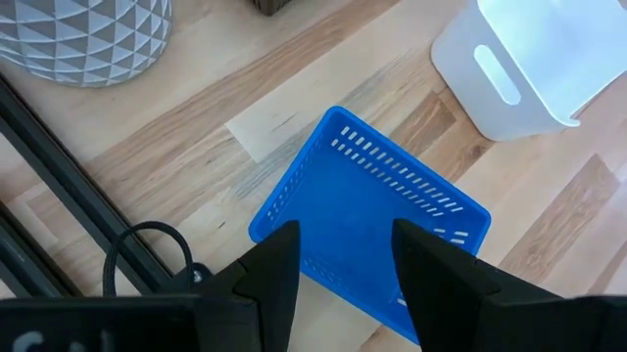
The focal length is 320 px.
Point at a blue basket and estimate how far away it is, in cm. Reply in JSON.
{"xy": [356, 185], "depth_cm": 28.4}
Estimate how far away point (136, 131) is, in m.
0.253
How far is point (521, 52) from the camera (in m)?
0.342
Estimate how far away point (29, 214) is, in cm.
22.9
